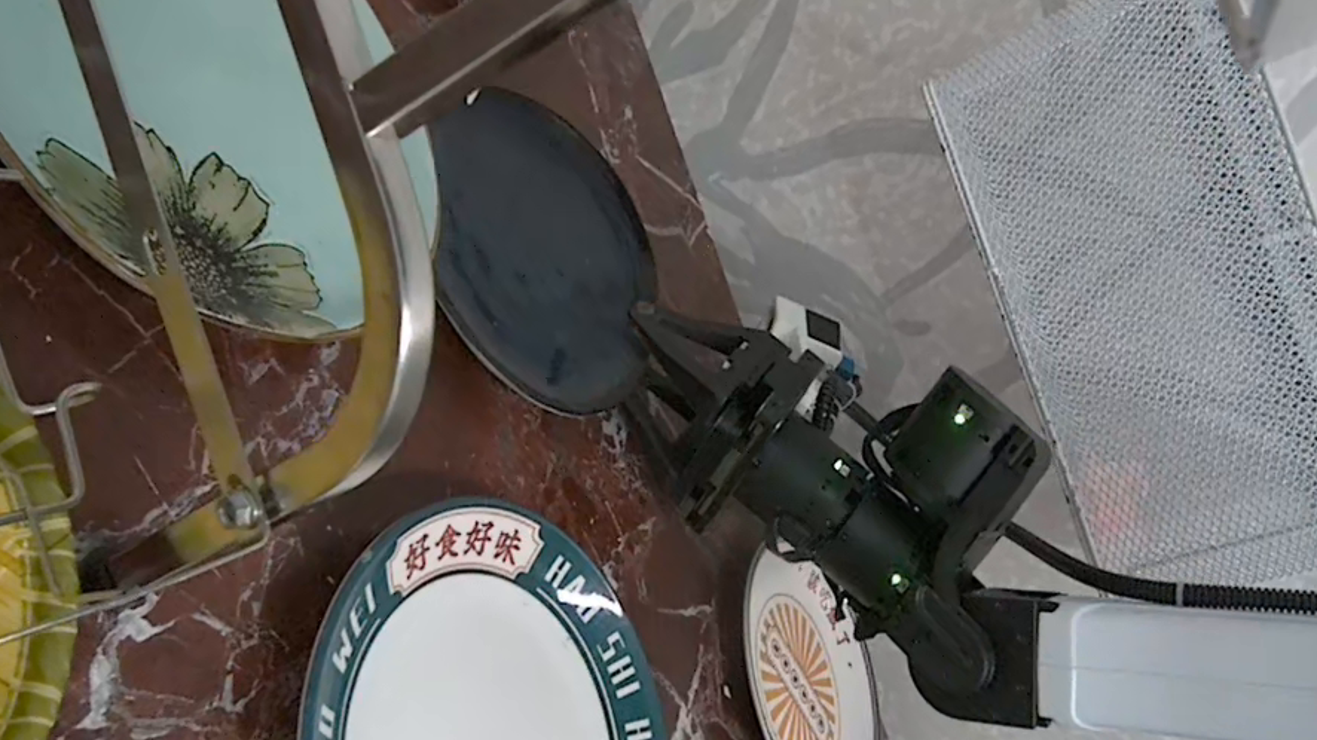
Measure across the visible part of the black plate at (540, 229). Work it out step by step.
Physical span ≈ 17.2 cm
Edges: (538, 105), (551, 410)
Span in the image = √((551 − 538)² + (410 − 105)²) = 305 px
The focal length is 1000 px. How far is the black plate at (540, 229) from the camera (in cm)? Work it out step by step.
Distance from the camera = focal length × physical span / span in the image = 1000 × 17.2 / 305 = 56.4 cm
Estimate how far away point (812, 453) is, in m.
0.521
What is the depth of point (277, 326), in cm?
35.4
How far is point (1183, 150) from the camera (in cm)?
65.7
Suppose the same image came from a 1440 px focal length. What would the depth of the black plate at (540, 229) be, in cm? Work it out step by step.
Distance from the camera = focal length × physical span / span in the image = 1440 × 17.2 / 305 = 81.2 cm
